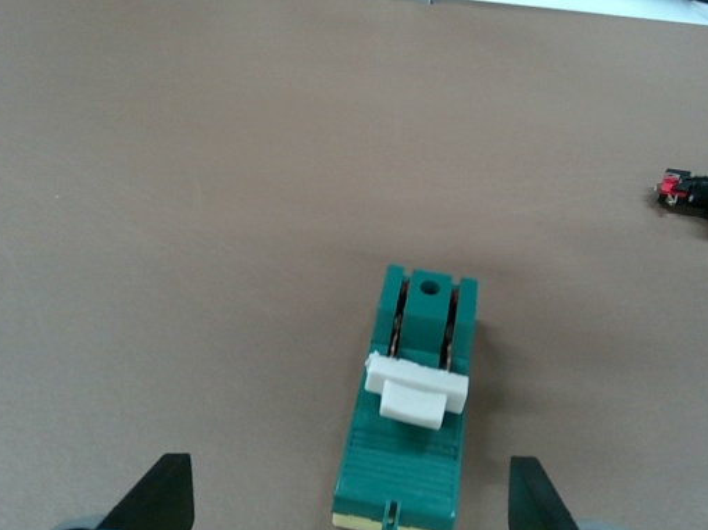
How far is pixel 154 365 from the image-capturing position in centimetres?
25.6

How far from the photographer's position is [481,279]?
0.998 ft

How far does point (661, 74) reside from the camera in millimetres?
519

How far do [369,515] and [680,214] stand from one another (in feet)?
0.992

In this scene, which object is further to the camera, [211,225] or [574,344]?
[211,225]

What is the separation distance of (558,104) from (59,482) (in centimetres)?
44.8

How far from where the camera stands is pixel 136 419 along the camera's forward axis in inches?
9.28

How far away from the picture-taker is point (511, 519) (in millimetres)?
143

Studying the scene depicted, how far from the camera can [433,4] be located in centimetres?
63.0

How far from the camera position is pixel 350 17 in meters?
0.589

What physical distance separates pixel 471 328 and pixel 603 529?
0.095m

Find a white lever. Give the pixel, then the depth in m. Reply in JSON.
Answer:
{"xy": [417, 390], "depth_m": 0.194}

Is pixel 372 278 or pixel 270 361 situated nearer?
pixel 270 361

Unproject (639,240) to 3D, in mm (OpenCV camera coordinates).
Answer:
(182, -16, 333)

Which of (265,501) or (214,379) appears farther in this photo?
(214,379)

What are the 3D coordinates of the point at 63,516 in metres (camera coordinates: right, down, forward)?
(-0.110, 0.095, 0.205)

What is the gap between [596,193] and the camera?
369 mm

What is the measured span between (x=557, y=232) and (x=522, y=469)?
0.232 metres

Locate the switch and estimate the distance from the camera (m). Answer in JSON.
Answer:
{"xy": [406, 430], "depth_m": 0.201}
